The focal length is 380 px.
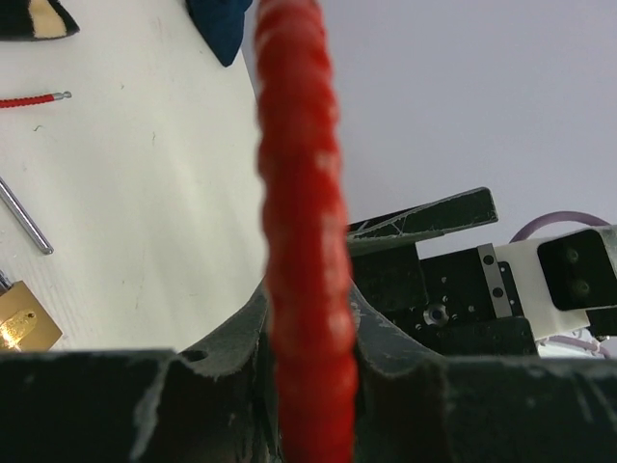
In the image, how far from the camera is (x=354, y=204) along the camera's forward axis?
2.626 ft

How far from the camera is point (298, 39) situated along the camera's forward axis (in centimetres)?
6.9

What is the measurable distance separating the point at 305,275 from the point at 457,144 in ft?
2.42

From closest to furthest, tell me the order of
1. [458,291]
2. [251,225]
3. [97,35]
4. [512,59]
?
[458,291]
[97,35]
[251,225]
[512,59]

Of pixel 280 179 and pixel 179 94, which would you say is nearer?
pixel 280 179

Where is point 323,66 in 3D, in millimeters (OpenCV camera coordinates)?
(2, -31, 71)

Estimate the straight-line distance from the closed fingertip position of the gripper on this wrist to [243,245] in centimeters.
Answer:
41.1

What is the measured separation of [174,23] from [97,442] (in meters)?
0.60

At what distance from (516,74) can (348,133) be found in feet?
1.07

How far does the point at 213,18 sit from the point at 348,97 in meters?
0.30

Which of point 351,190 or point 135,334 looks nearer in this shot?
point 135,334

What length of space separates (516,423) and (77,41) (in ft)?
1.42

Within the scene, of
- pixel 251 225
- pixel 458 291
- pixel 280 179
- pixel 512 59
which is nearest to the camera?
pixel 280 179

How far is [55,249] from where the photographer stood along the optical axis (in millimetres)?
273

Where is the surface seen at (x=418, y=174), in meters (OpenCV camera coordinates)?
(0.210, -0.114, 0.756)

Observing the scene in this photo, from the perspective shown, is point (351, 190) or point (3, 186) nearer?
point (3, 186)

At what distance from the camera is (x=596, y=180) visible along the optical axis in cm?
67.9

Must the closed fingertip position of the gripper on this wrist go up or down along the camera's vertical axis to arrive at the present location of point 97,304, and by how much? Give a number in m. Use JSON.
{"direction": "down", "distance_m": 0.039}

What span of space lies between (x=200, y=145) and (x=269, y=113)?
46.9 cm

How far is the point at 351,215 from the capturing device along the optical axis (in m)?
0.81

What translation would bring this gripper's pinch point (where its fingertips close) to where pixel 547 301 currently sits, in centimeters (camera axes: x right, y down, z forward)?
(13.8, 2.2, 6.8)

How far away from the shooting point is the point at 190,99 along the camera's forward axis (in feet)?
1.67

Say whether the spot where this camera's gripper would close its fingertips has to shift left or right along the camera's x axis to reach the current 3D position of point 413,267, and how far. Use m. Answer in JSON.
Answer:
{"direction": "right", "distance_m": 0.064}

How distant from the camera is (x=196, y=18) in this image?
56.4 centimetres

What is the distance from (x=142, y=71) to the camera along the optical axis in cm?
42.3

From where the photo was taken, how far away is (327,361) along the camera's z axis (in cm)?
6.8

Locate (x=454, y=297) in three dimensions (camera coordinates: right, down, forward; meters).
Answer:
(0.087, 0.042, 0.233)
